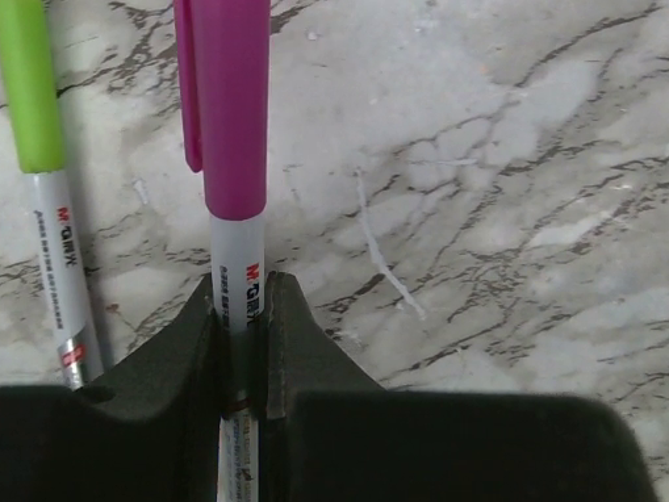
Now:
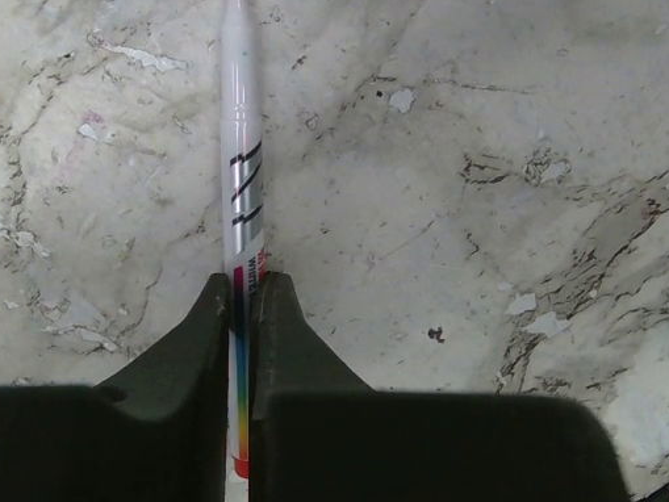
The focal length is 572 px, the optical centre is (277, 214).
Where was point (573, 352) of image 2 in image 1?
out of view
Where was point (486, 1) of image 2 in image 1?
out of view
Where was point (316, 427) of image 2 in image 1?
on the gripper
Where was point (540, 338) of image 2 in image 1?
out of view
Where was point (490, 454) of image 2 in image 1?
on the gripper
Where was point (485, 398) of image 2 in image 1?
on the gripper
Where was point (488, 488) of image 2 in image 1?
on the gripper
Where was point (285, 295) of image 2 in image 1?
on the gripper
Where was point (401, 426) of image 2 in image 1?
on the gripper
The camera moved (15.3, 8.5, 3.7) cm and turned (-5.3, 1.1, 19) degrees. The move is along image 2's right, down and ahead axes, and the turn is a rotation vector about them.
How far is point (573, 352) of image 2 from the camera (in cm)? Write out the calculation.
Match in image 1: out of view, so can't triangulate
Depth ≈ 16.3 cm
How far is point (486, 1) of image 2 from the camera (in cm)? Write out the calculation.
Match in image 1: out of view, so can't triangulate
Depth ≈ 13.5 cm
